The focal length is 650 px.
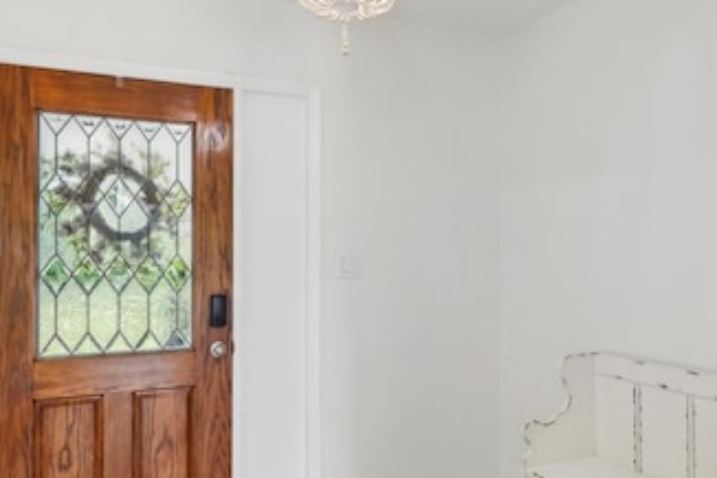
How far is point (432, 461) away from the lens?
338cm

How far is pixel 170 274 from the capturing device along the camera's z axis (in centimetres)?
290

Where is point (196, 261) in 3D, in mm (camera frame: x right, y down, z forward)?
(-715, 102, 2934)

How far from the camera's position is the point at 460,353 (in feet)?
11.4

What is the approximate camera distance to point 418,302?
11.1 feet

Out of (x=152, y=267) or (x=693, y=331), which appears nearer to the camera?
(x=693, y=331)

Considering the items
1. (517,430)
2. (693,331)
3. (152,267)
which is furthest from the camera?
(517,430)

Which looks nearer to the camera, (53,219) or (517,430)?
(53,219)

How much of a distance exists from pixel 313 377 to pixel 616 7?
2173 millimetres

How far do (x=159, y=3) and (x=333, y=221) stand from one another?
1.23m

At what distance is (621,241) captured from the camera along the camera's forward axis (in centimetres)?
276

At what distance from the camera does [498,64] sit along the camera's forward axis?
361cm

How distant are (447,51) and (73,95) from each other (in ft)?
6.07

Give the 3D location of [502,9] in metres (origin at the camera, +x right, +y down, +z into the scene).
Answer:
(0.72, -1.12, 3.21)

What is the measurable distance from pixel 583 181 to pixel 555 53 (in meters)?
0.68

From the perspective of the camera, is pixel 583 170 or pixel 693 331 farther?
pixel 583 170

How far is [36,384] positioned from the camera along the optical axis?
267 centimetres

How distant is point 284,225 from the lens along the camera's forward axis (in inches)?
123

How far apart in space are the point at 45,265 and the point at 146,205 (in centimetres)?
46

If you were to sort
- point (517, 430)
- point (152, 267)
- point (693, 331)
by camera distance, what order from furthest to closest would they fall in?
point (517, 430)
point (152, 267)
point (693, 331)

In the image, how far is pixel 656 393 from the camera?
2485 mm

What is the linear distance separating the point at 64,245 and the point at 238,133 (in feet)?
2.89

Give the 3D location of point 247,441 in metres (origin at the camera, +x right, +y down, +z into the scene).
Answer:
(-0.51, 0.94, 3.01)
